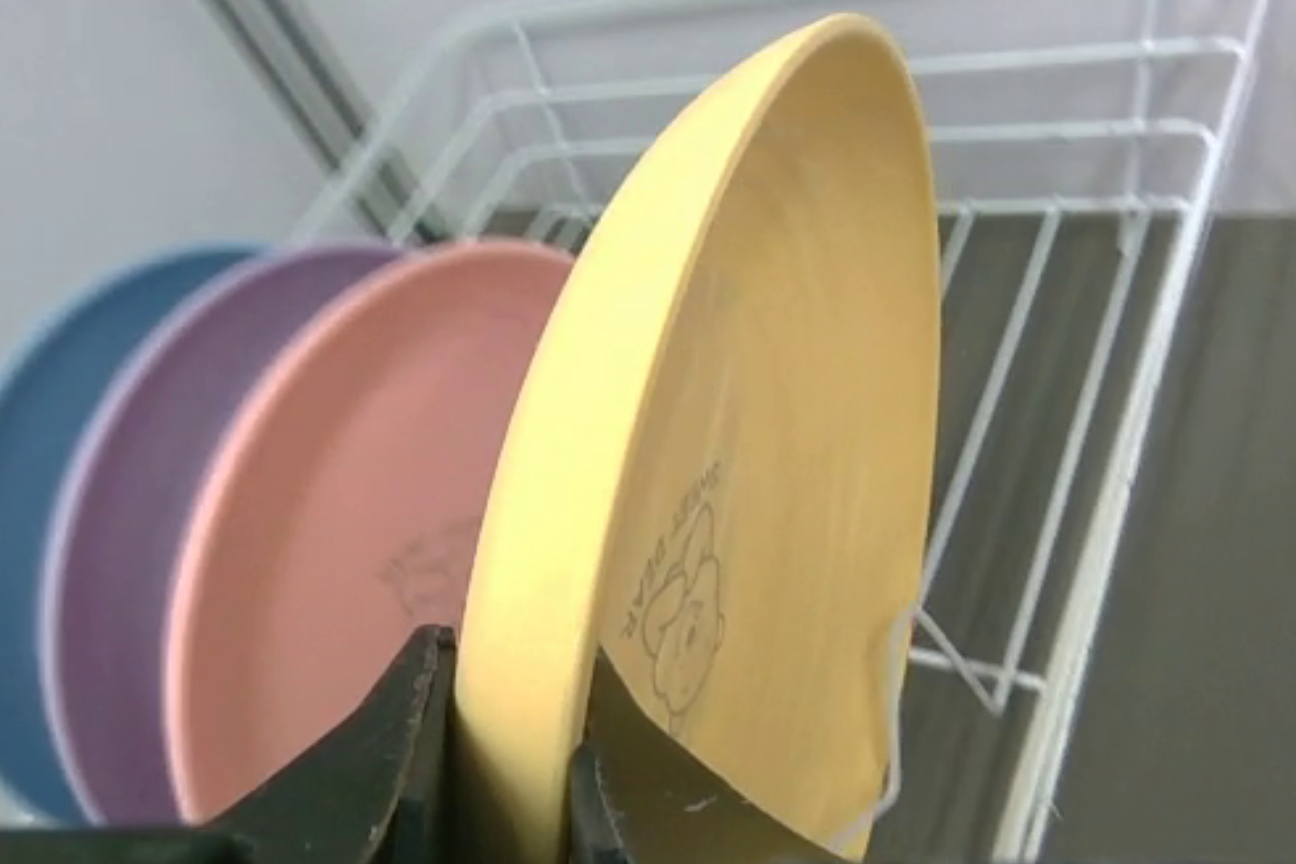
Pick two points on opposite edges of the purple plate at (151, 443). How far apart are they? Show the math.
Physical size ≈ 14.0 cm
Opposite edges: (69, 780), (279, 254)
Apparent size = √((279 − 69)² + (780 − 254)²) = 566 px
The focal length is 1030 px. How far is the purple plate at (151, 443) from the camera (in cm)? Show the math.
Distance from the camera = focal length × physical size ÷ apparent size = 1030 × 14.0 ÷ 566 = 25.5 cm
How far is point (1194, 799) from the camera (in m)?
0.275
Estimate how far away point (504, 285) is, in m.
0.261
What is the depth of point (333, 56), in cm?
52.8
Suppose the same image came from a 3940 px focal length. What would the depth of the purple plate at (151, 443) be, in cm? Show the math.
Distance from the camera = focal length × physical size ÷ apparent size = 3940 × 14.0 ÷ 566 = 97.5 cm
